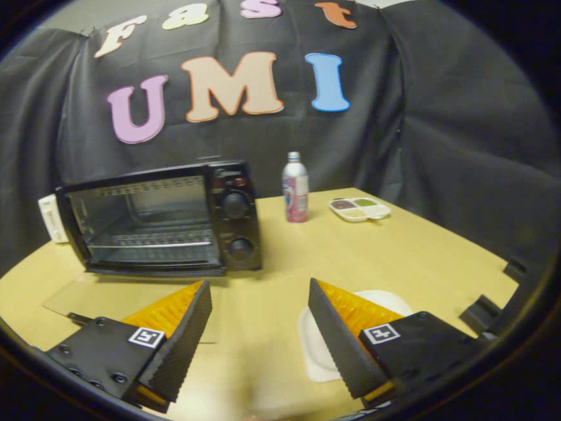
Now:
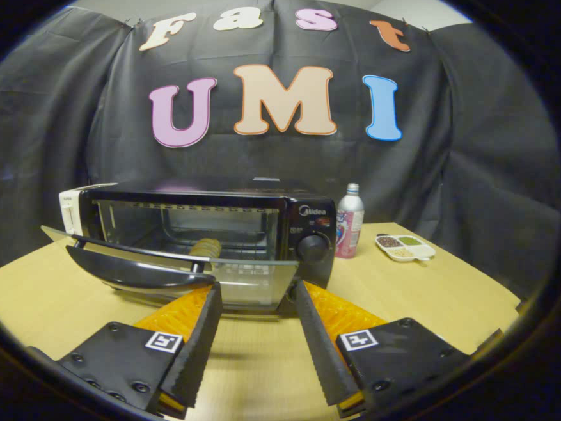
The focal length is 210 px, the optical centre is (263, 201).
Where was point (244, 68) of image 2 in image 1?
[190, 62]
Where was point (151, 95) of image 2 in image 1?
[109, 98]
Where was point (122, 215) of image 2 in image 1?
[92, 204]
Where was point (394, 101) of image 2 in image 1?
[339, 74]
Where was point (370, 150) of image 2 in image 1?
[318, 122]
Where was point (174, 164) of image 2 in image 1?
[138, 159]
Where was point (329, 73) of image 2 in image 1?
[272, 56]
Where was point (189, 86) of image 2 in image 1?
[143, 84]
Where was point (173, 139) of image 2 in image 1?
[133, 136]
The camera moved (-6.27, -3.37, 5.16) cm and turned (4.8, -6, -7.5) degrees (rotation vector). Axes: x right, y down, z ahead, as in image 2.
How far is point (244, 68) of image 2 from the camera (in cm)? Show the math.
Match in image 1: (190, 62)
Lens distortion: too large to triangulate
Depth ≈ 60.6 cm
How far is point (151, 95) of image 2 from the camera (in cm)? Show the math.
Match in image 1: (109, 98)
Lens distortion: too large to triangulate
Depth ≈ 64.3 cm
